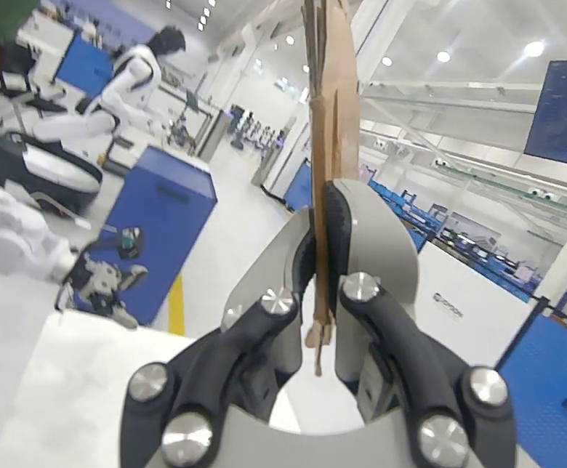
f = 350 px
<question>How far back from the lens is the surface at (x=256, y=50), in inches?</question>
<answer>Maybe 277.8 inches.</answer>
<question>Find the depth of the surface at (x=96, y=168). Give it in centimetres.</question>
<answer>280.8 centimetres.</answer>
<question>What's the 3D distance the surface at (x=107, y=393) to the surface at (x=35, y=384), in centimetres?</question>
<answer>Around 12.6 centimetres.</answer>
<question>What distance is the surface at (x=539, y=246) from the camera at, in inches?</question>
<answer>Maybe 159.0 inches.</answer>
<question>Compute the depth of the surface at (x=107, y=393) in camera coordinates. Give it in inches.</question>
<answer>28.1 inches.</answer>
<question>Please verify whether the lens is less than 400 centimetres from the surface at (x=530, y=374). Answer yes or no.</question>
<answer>yes</answer>
